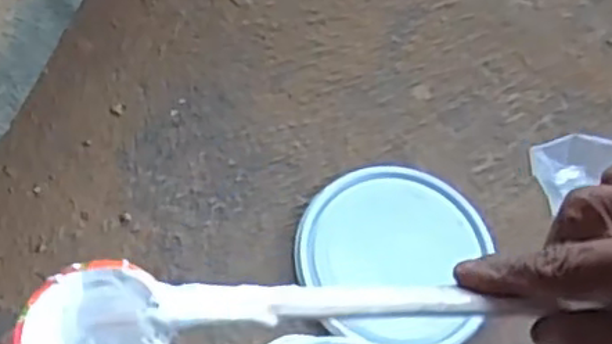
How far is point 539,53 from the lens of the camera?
84.8 centimetres

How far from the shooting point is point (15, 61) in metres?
0.547

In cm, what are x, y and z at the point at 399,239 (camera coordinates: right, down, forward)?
(8.0, 5.9, 72.0)

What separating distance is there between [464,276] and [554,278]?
0.040m

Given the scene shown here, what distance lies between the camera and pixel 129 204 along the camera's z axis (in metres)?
0.717

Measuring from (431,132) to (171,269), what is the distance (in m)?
0.285

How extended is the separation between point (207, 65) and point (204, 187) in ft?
0.426

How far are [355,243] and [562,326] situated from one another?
375mm

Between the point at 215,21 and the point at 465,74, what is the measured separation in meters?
0.256

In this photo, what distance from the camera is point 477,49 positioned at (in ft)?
2.744

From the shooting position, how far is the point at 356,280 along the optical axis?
71.0 centimetres

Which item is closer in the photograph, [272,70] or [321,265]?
[321,265]

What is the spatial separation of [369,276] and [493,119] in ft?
0.713

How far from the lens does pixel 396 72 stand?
2.666 ft

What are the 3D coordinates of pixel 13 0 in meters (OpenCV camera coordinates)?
(-0.211, -0.124, 0.551)

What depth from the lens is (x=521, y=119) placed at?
816mm

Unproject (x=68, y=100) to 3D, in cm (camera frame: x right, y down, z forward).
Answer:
(-22.8, -6.9, 74.0)

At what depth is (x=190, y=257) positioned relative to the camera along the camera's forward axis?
71.3 cm

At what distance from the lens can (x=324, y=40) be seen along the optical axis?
814 mm
